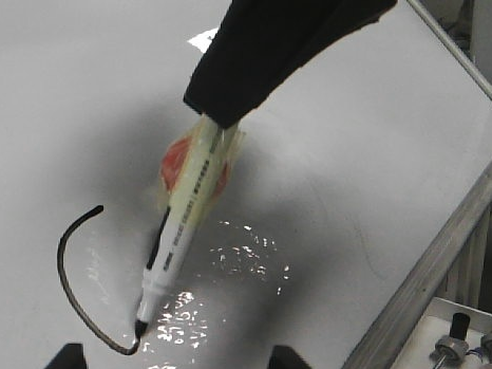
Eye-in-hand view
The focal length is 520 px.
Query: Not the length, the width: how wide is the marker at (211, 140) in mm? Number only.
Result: 15
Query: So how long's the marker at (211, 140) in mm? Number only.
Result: 98
